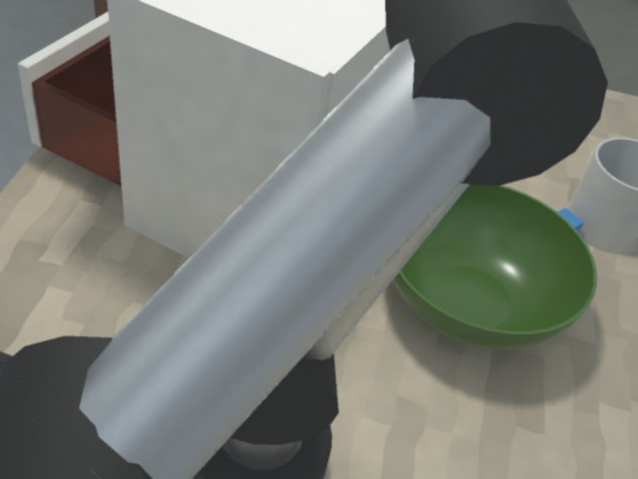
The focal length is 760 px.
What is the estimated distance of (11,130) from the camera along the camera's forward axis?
2.24 metres

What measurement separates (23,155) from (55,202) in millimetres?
1556

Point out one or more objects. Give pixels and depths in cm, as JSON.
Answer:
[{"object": "bowl", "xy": [499, 271], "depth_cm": 74.5}, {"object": "mug", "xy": [623, 206], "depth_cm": 75.1}]

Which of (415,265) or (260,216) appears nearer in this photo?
(260,216)

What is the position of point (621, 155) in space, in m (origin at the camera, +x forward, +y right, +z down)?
(0.808, 0.321, -0.089)

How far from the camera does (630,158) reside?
0.81m

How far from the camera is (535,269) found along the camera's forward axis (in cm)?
73.4

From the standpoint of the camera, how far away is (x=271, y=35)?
1.783 ft

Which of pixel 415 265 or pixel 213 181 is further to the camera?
pixel 415 265

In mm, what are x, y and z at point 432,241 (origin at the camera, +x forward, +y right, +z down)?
(747, 111, 2)

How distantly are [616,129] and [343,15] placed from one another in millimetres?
524

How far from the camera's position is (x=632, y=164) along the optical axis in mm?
812

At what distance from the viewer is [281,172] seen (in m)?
0.31

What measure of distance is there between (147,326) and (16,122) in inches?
86.10

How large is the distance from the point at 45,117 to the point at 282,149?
29.9 cm

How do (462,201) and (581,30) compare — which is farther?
(462,201)

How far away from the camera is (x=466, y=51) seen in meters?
0.29

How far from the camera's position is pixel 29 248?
2.291ft
